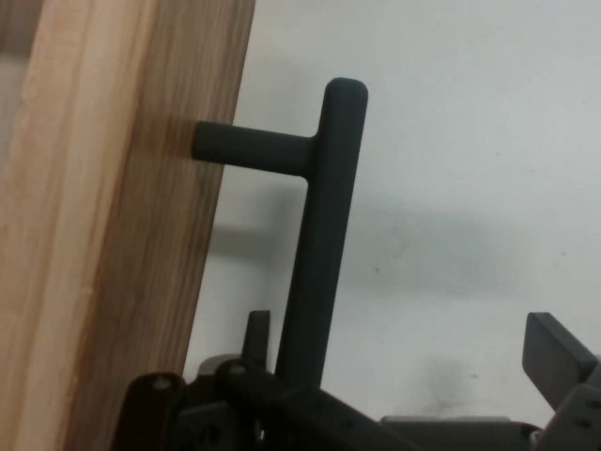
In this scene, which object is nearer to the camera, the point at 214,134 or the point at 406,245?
the point at 214,134

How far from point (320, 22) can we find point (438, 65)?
0.191 feet

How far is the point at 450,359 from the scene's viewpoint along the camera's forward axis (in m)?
0.246

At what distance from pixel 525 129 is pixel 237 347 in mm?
161

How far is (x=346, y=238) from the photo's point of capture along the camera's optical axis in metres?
0.255

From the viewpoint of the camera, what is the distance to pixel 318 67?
266 millimetres

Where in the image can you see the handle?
(324,236)

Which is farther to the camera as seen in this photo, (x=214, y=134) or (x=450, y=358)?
(x=450, y=358)

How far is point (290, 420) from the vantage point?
107 millimetres

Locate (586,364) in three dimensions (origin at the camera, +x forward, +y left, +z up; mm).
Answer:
(137, -68, -33)

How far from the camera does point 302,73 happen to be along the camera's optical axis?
0.266 m

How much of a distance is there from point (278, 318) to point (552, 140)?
146 mm

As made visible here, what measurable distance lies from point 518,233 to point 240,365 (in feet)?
0.542

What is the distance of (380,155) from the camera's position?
25.9 cm

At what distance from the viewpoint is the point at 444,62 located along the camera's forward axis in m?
0.263

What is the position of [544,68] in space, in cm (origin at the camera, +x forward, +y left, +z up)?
(26.0, -11.0, 7.1)

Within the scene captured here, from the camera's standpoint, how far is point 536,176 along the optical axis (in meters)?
0.254
